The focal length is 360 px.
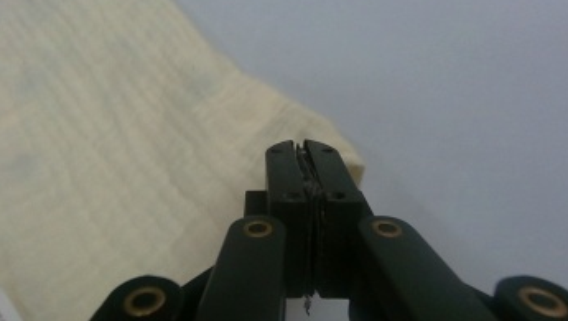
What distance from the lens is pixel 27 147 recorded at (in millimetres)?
163

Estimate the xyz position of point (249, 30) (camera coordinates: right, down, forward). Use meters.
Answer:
(-0.019, -0.073, 0.196)

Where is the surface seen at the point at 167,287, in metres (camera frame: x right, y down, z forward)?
(-0.019, 0.021, 0.059)

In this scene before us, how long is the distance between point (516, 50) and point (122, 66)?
8.06 inches

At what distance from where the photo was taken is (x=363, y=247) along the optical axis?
0.072 metres

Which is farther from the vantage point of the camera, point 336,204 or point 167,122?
point 167,122

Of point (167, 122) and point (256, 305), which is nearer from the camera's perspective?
point (256, 305)

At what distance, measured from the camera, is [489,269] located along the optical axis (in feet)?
0.431

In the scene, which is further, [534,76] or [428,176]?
[534,76]

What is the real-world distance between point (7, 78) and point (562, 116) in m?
0.274

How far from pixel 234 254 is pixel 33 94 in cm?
17.3

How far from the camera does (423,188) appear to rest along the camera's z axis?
0.147 m

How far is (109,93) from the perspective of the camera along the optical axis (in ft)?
0.586

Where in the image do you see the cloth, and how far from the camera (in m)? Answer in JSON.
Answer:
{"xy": [43, 135], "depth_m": 0.166}

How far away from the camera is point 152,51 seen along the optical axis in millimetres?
188

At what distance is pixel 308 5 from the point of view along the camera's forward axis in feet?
0.675

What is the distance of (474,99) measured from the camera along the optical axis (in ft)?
0.556

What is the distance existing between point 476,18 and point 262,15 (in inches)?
4.65
